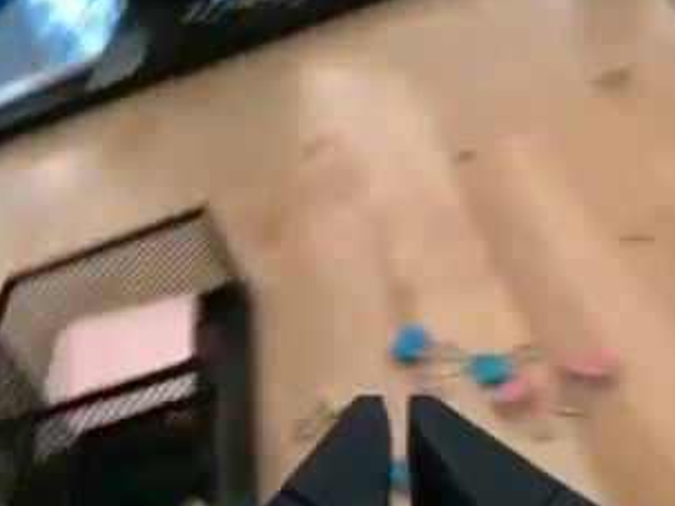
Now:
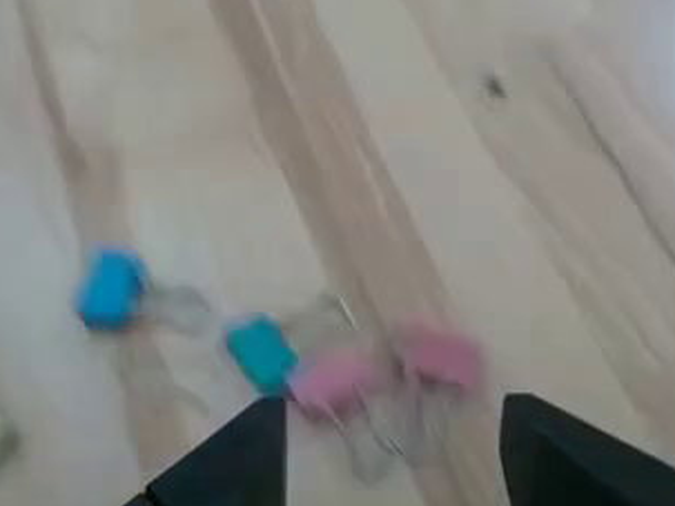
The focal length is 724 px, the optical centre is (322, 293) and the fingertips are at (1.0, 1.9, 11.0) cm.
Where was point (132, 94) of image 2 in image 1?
[426, 258]
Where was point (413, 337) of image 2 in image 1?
[579, 361]
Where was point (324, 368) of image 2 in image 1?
[522, 377]
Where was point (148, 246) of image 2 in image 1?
[429, 324]
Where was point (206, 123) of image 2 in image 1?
[464, 269]
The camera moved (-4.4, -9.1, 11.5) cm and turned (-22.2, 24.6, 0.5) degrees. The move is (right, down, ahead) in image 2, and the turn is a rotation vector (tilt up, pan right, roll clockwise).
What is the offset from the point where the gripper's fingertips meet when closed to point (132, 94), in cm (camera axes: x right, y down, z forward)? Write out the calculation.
Same point in image 1: (426, 258)
Lens distortion: small
Without the rotation = (426, 258) rotated by (22.2, -24.6, -0.5) degrees = (97, -55)
Shift in y = -55 − 94 = -149 px
Pixels from centre = -55 − 293 = -348 px
Depth = (focal length × move down − pixels from centre × move ahead) / shift = (724 × (-9.1) − (-348) × 11.5) / (-149) = (-6588.4 − (-4002)) / (-149) = -2586.4 / (-149) = 17.4 cm
Right of the camera = (x − centre x) × depth / focal length = (132 − 322) × 17.4 / 724 = -4.6 cm
Down from the camera = (y − centre y) × depth / focal length = (94 − 293) × 17.4 / 724 = -4.8 cm
From the fingertips = (right, down, depth) − fingertips = (-4.6, -4.8, 17.4) − (1.0, 1.9, 11.0) = (-5.6, -6.7, 6.4) cm
Between the fingers? no
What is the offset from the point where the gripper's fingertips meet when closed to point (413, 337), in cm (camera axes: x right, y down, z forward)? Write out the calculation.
Same point in image 1: (579, 361)
Lens distortion: small
Without the rotation = (579, 361) rotated by (22.2, -24.6, -0.5) degrees = (257, 73)
Shift in y = 73 − 337 = -264 px
Pixels from centre = 73 − 293 = -220 px
Depth = (focal length × move down − pixels from centre × move ahead) / shift = (724 × (-9.1) − (-220) × 11.5) / (-264) = (-6588.4 − (-2530)) / (-264) = -4058.4 / (-264) = 15.4 cm
Right of the camera = (x − centre x) × depth / focal length = (413 − 322) × 15.4 / 724 = 1.9 cm
Down from the camera = (y − centre y) × depth / focal length = (337 − 293) × 15.4 / 724 = 0.9 cm
From the fingertips = (right, down, depth) − fingertips = (1.9, 0.9, 15.4) − (1.0, 1.9, 11.0) = (0.9, -1.0, 4.4) cm
Between the fingers? no
